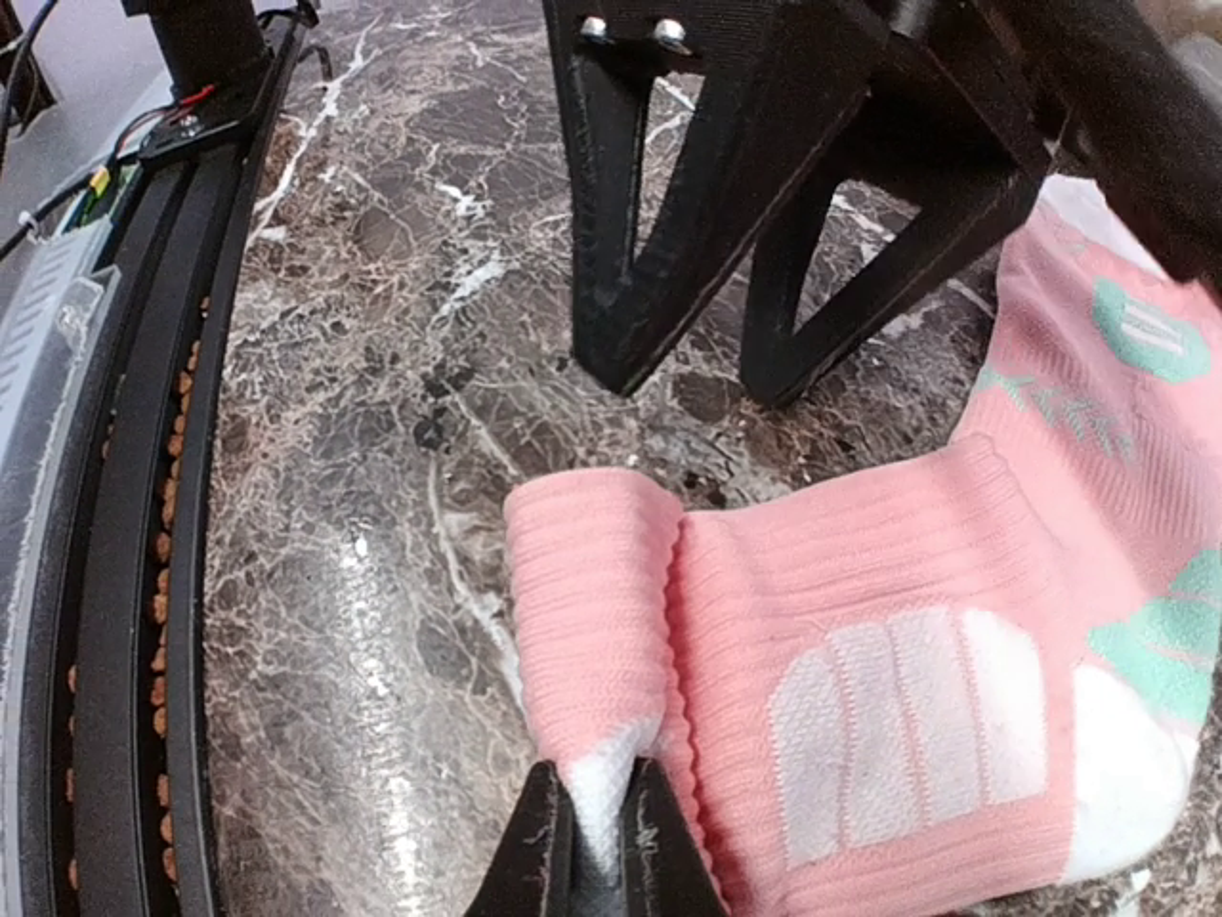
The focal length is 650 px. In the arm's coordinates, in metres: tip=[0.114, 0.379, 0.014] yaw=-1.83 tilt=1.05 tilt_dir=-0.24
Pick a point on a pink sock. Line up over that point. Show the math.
Pink sock: at (913, 682)
Going straight down, the gripper lands at: (595, 791)
Offset right in the image ≈ 0.058 m
Offset up in the image ≈ 0.016 m
Image right, in the arm's axes = (cos(yaw), sin(yaw)) = (cos(-1.83), sin(-1.83)) = (-0.256, -0.967)
Image up, in the arm's axes = (-sin(yaw), cos(yaw)) = (0.967, -0.256)
Move = offset right · image right + offset up · image up = 0.058 · (-0.256, -0.967) + 0.016 · (0.967, -0.256) = (0.001, -0.060) m
Target = tip + move = (0.114, 0.379) + (0.001, -0.060) = (0.115, 0.319) m
Length of the move = √(0.001² + (-0.060)²) = 0.060 m
Already lined up (within 0.02 m)? 0.060 ≥ 0.02, so no
